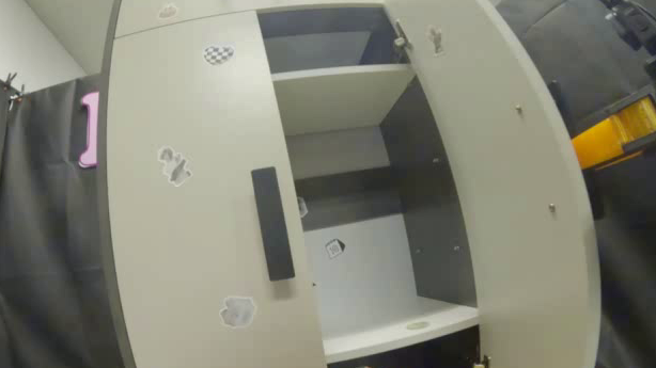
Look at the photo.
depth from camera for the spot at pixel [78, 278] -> 78.2 cm
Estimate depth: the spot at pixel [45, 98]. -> 93.8 cm
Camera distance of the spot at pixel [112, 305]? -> 35.4 cm
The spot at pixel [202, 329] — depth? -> 36.5 cm
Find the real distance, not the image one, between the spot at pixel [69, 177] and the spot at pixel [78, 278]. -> 38.2 cm
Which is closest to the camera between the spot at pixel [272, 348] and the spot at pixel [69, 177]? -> the spot at pixel [272, 348]
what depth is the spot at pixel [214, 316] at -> 37.2 cm
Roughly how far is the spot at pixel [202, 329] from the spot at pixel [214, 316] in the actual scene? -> 2.5 cm
